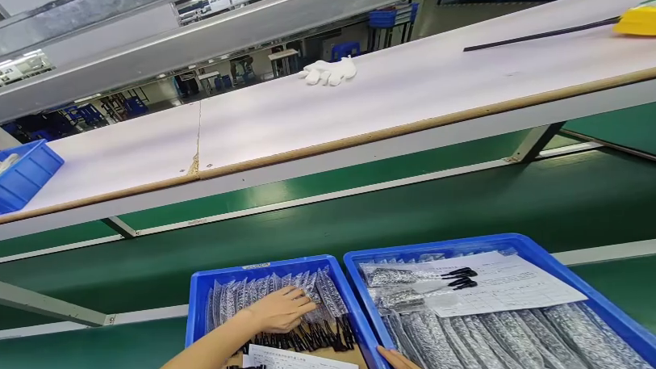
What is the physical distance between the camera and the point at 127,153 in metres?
0.350

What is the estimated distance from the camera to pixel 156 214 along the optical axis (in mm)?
1070

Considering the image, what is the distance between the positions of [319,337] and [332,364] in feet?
0.200

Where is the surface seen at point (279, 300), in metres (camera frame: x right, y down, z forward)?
(-0.088, 0.309, 0.479)

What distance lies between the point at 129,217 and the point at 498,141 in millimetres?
2056

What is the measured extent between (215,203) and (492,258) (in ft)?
3.065

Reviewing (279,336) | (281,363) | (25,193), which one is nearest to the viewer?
(25,193)

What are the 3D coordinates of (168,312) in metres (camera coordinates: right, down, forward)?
(-0.478, 0.538, 0.634)

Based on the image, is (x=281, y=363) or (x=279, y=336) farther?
(x=279, y=336)

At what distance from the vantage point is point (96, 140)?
0.421 meters

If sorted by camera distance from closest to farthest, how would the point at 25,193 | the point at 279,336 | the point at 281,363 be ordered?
the point at 25,193 < the point at 281,363 < the point at 279,336

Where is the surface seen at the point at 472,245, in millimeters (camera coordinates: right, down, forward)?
(305, 189, 714)

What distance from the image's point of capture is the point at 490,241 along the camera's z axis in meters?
0.720

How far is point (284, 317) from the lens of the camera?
464mm

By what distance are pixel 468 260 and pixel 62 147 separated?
983mm

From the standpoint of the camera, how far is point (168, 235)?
85.5 cm

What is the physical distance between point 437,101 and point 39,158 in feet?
1.980

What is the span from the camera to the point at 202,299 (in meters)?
0.520

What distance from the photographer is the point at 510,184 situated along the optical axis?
1273mm

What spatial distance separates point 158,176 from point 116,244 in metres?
0.917

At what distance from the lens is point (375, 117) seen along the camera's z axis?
37.1cm

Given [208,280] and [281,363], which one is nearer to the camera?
[281,363]
